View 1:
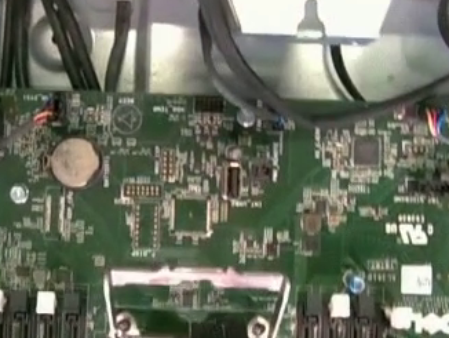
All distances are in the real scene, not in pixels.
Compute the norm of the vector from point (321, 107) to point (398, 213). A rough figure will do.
Around 6 centimeters.
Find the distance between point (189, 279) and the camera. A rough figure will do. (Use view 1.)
Around 23 centimeters.
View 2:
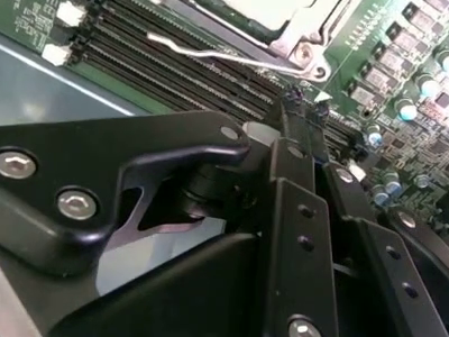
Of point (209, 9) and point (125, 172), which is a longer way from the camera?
Point (209, 9).
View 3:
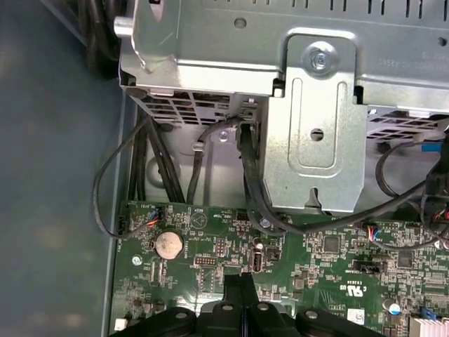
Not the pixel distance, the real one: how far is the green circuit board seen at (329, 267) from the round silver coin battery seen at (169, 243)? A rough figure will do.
Around 12 centimeters.
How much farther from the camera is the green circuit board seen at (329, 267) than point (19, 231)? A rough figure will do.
Around 11 centimeters.
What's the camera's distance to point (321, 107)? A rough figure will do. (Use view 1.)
Around 23 centimeters.
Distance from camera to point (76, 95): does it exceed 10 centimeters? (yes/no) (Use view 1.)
Yes.
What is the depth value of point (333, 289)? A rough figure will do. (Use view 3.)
Around 21 centimeters.
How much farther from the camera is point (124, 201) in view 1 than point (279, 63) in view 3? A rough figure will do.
10 centimeters.
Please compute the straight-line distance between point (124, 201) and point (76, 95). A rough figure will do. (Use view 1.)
Around 5 centimeters.
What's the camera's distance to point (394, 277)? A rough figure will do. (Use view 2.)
Around 8 centimeters.
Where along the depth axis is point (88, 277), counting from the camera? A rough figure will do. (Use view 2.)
Around 8 centimeters.
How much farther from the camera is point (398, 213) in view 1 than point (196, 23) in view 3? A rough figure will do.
11 centimeters.
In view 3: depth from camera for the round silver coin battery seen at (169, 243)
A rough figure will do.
Around 20 centimeters.
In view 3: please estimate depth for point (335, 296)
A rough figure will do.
Around 21 centimeters.
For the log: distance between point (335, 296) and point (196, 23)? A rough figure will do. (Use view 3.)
Around 21 centimeters.
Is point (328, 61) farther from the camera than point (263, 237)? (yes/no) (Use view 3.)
No.
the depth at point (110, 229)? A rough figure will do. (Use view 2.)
Around 7 centimeters.
